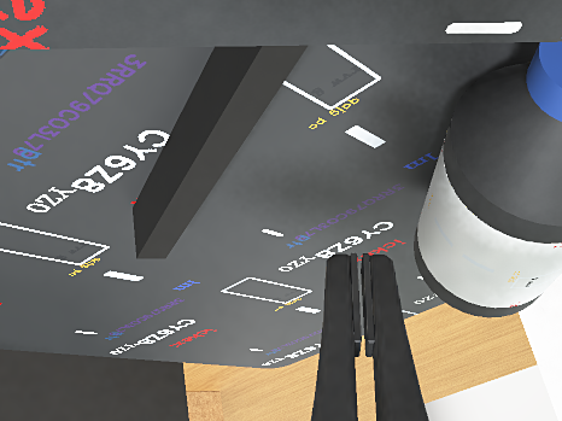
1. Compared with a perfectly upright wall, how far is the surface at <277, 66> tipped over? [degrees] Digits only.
90
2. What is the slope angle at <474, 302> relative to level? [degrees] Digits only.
31
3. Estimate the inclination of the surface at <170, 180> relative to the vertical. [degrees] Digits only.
0
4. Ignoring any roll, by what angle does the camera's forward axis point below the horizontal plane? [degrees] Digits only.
25
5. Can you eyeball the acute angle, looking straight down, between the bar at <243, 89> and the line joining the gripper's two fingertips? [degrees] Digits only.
64
